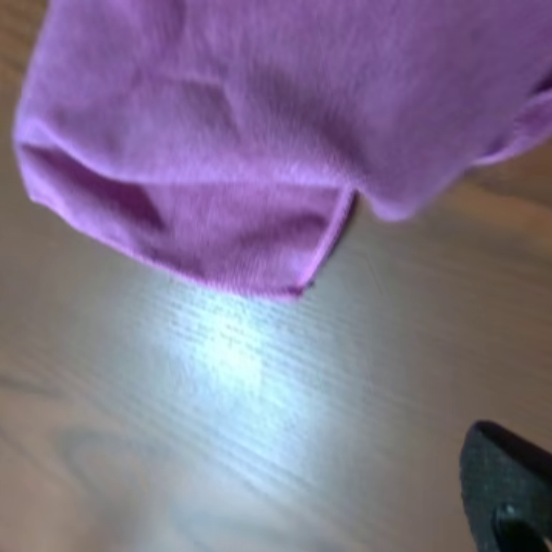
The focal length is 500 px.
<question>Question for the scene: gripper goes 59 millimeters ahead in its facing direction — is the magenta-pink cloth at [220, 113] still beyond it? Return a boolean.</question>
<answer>true</answer>
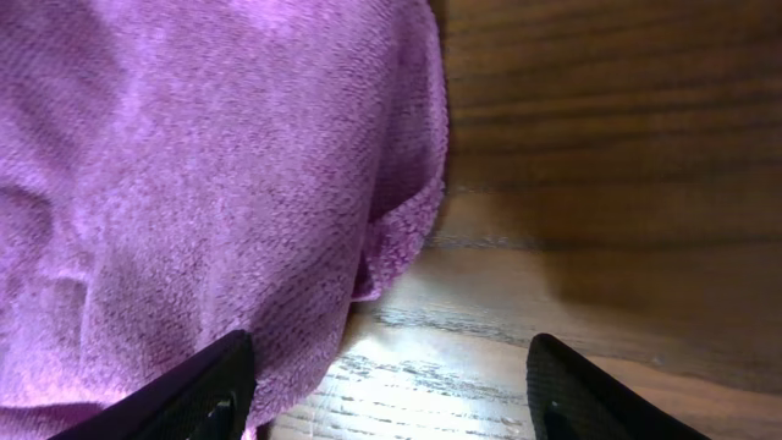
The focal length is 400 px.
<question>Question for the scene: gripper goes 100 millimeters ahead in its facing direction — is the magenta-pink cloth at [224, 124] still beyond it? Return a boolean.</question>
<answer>false</answer>
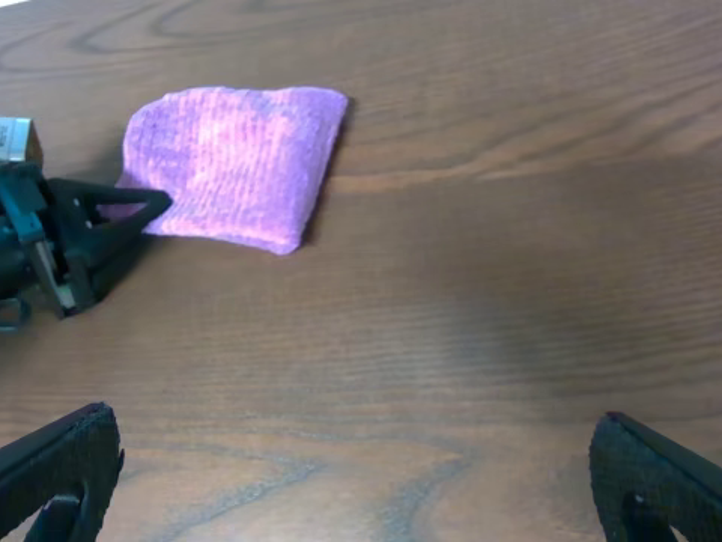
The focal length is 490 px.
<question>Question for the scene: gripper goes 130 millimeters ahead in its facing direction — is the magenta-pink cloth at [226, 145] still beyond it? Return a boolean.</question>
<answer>true</answer>
